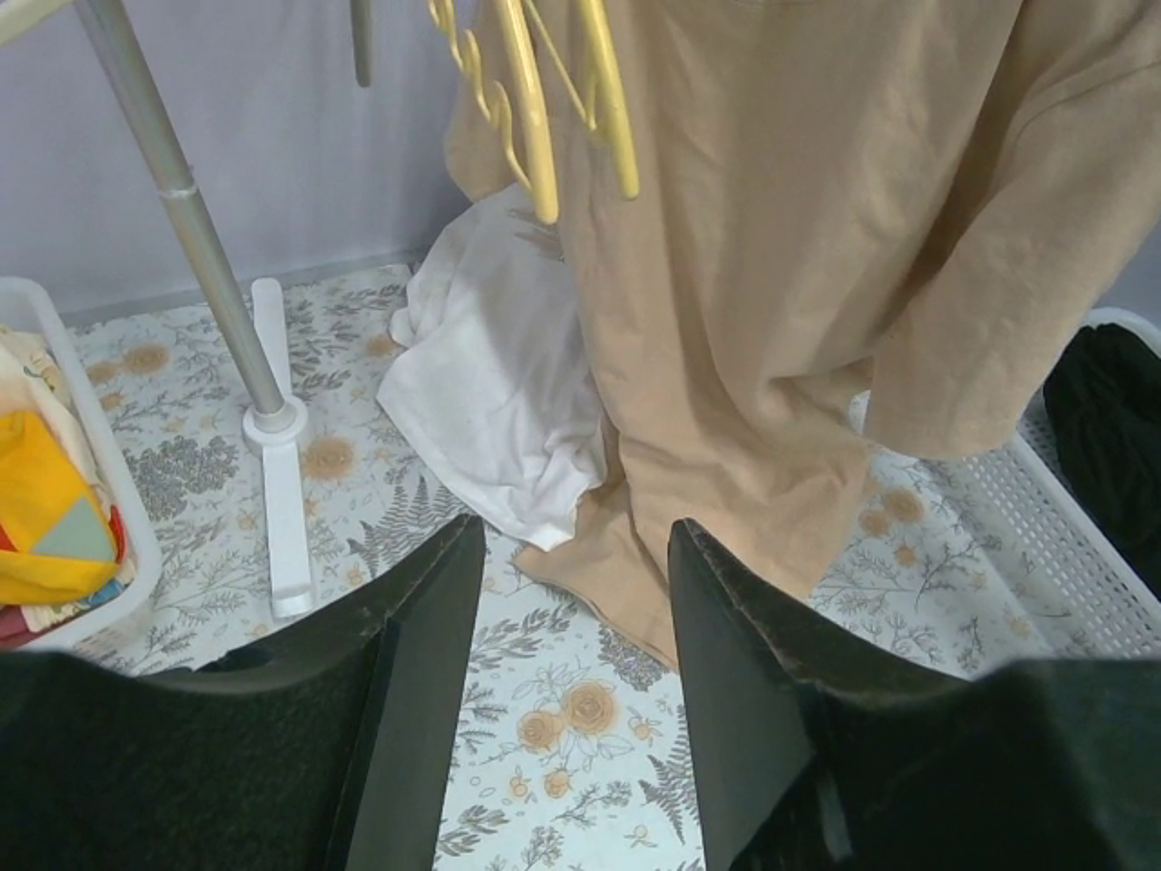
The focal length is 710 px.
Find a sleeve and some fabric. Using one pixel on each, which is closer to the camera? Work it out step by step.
Sleeve: at (1071, 209), depth ≈ 30.3 cm
Fabric: at (490, 394), depth ≈ 67.5 cm
Depths: 30.3 < 67.5
Answer: sleeve
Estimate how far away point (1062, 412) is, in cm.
69.5
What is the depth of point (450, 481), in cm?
63.0
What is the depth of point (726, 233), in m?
0.452
